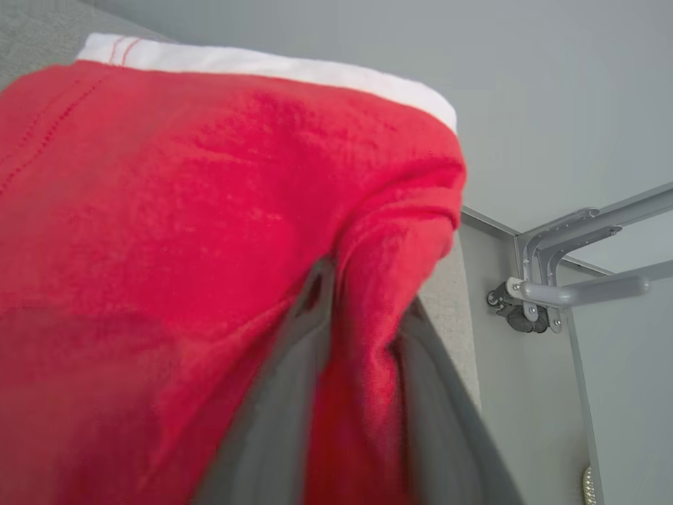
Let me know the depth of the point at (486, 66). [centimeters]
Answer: 43.3
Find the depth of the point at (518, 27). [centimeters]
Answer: 38.1
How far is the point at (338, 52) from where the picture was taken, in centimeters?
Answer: 43.1
